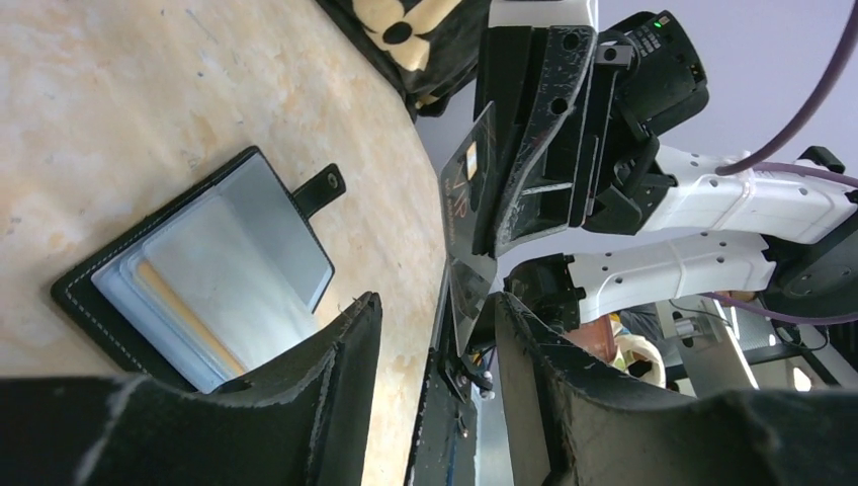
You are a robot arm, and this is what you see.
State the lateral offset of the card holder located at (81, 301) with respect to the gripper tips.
Roughly 12.5 centimeters left.
